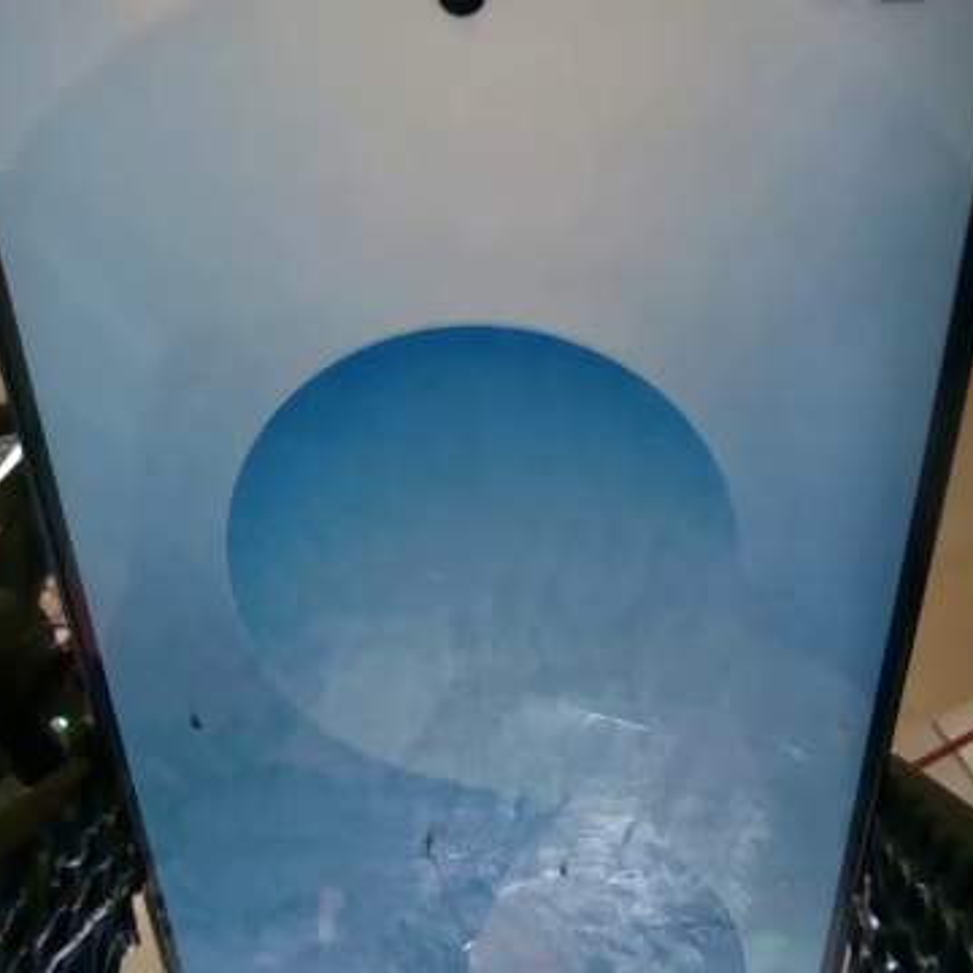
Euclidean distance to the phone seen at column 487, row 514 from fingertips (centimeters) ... 3.6
